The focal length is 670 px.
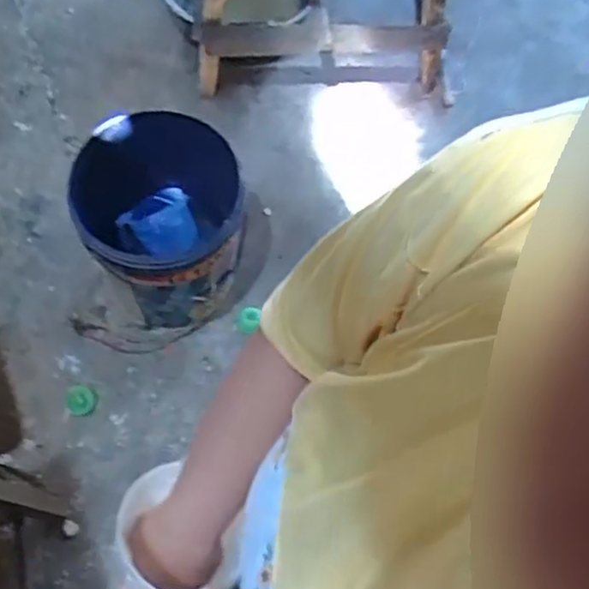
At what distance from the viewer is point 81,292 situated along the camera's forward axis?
1483mm

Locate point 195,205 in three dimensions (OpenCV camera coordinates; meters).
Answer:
(-0.216, -0.188, 1.445)

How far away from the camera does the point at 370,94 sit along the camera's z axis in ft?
5.611

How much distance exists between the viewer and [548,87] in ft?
5.771

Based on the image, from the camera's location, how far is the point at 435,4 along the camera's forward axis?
1.437 m

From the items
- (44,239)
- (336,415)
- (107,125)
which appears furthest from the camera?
(44,239)

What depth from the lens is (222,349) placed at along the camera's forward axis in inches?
54.64

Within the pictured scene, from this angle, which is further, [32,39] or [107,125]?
[32,39]

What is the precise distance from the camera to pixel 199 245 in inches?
45.53

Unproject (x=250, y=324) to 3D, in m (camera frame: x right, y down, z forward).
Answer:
(-0.098, 0.069, 1.462)

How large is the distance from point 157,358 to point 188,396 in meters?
0.114

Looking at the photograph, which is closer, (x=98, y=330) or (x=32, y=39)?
(x=98, y=330)

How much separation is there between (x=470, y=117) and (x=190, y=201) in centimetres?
74.2

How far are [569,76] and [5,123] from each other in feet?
4.583

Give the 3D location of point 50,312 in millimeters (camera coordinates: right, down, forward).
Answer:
(-544, 42, 1451)

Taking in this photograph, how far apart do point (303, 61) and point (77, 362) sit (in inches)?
35.84

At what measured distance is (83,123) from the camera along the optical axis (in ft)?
5.534

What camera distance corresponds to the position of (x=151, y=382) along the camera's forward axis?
4.654ft

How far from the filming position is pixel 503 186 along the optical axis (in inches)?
10.59

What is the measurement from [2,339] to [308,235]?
0.743m

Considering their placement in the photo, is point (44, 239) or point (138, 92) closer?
point (44, 239)

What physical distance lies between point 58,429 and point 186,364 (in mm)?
301

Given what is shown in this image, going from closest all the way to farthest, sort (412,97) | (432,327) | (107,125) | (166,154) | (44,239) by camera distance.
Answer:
(432,327)
(107,125)
(166,154)
(44,239)
(412,97)
